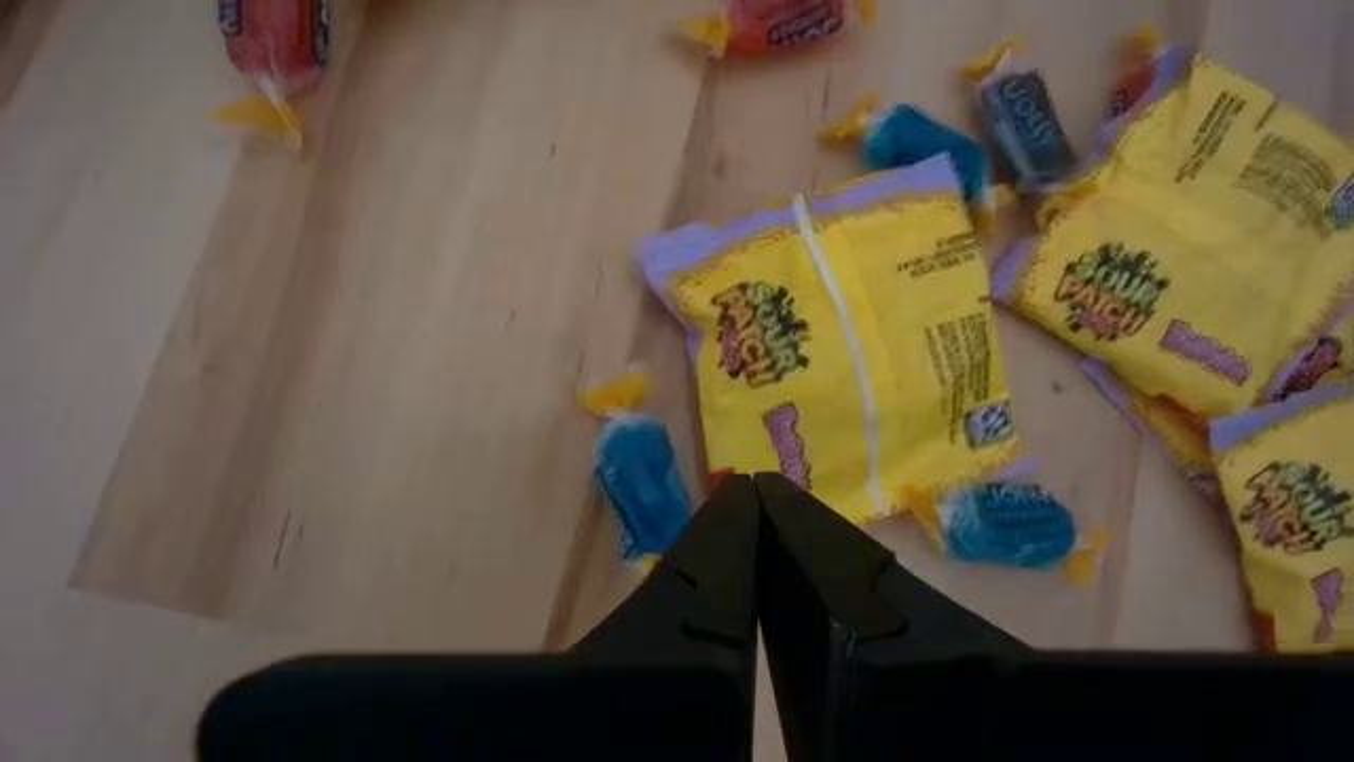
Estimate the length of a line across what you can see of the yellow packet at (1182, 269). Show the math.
Actual size: about 7.4 cm
Edge pixels: (1111, 368), (1296, 112)
Size in the image = sqrt((1296 - 1111)^2 + (368 - 112)^2) = 316 px
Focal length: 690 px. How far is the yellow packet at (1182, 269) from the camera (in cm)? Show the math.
Depth = focal length * actual size / size in the image = 690 * 7.4 / 316 = 16.2 cm
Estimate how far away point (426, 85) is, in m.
0.154
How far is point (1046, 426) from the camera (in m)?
0.174
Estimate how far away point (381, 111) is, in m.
0.151
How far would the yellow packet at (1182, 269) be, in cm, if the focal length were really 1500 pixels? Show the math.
Depth = focal length * actual size / size in the image = 1500 * 7.4 / 316 = 35.1 cm
